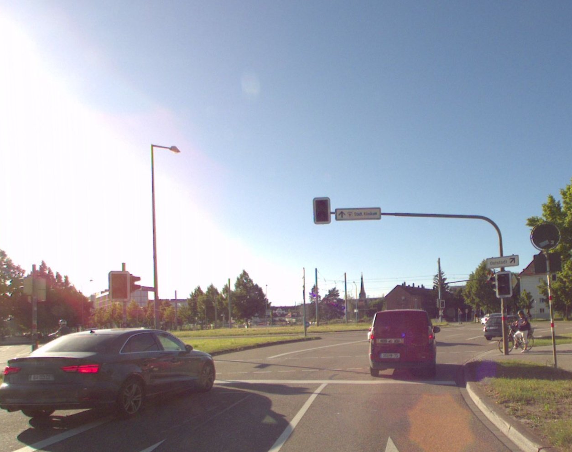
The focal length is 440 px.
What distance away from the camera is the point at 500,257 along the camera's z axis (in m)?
15.8

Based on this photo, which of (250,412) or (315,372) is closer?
(250,412)

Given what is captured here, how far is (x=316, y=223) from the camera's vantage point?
16959 millimetres

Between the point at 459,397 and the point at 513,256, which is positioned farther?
the point at 513,256

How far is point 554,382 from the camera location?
23.7ft

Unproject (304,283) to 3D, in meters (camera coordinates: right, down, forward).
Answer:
(1.37, 3.94, 30.86)

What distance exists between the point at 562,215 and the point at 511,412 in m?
22.3

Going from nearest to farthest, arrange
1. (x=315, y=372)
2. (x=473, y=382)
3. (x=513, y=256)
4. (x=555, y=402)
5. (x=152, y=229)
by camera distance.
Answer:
(x=555, y=402) → (x=473, y=382) → (x=315, y=372) → (x=513, y=256) → (x=152, y=229)

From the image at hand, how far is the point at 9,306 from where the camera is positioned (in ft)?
219

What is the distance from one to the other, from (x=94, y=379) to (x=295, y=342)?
21.5 m

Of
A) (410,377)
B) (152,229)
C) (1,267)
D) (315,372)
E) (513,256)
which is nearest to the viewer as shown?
(410,377)

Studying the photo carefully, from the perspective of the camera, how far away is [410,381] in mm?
9747

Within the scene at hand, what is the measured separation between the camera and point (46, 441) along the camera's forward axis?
230 inches

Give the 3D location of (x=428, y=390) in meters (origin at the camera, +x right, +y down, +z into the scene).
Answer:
(2.96, 3.33, 8.49)

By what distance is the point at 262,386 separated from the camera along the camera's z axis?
9790 millimetres

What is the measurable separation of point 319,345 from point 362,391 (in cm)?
1508

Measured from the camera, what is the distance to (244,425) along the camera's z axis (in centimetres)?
622

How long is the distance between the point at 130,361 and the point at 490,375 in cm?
700

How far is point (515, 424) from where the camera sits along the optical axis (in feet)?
16.2

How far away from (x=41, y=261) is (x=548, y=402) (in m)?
84.2

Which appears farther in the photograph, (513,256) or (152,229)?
(152,229)

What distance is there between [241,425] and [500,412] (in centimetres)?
378

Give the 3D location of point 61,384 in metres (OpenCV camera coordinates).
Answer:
(-2.91, 2.08, 6.11)
